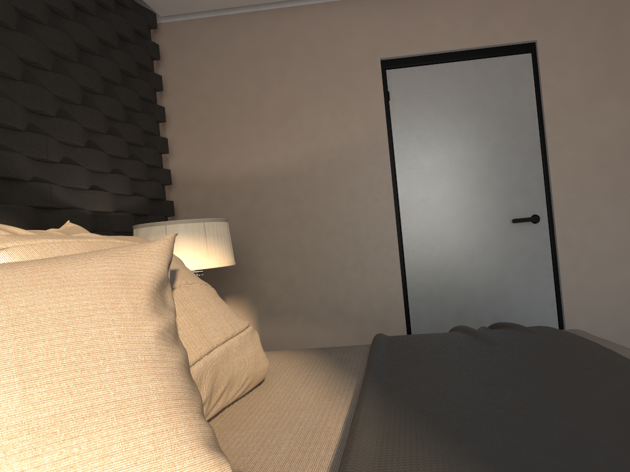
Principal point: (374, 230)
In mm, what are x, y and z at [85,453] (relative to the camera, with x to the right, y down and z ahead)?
(-317, 244, 593)

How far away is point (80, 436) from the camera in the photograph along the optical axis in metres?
0.60

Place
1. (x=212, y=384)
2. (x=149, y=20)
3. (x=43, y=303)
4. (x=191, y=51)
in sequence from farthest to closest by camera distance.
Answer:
(x=191, y=51) > (x=149, y=20) > (x=212, y=384) > (x=43, y=303)

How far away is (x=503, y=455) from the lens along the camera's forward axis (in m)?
0.74

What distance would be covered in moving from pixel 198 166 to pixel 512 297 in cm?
222

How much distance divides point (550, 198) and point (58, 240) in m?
3.01

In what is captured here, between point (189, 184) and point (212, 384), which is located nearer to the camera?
point (212, 384)

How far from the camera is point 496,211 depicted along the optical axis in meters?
3.49

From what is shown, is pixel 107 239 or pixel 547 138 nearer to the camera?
pixel 107 239

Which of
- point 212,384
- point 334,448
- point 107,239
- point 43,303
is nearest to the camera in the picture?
point 43,303

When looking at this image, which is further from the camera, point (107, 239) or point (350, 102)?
point (350, 102)

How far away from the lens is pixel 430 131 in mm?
3524

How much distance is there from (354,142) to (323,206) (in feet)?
1.51

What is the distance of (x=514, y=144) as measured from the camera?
3487 millimetres

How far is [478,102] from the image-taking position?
3503mm

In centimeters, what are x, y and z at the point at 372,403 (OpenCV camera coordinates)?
(0, 32, 99)

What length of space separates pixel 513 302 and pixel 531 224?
516mm

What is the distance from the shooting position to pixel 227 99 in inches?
140

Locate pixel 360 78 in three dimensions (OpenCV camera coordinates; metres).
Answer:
(-0.09, -0.99, 3.51)

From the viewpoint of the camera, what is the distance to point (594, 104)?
3.40 m

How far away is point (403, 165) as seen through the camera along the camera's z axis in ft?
11.6

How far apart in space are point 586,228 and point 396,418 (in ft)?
9.23

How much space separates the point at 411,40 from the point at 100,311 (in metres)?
3.13
